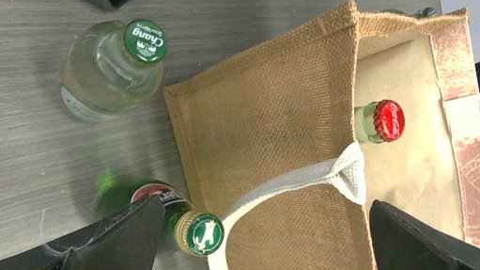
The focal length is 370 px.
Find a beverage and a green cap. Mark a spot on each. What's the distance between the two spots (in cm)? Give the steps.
Beverage: pixel (111, 72), depth ≈ 23.9 cm
Green cap: pixel (146, 44), depth ≈ 22.0 cm
Gap in the image plane ≈ 3.2 cm
Depth gap = 23.9 - 22.0 = 1.9 cm
Straight-line distance = sqrt(gap in the image plane^2 + depth gap^2) = sqrt(3.2^2 + 1.9^2) = 3.7 cm
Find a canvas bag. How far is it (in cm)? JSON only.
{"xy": [263, 117], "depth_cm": 29.3}
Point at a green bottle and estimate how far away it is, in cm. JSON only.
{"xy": [198, 232], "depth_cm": 21.8}
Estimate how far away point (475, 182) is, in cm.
34.2
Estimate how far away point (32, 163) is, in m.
0.325
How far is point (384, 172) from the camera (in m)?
0.392
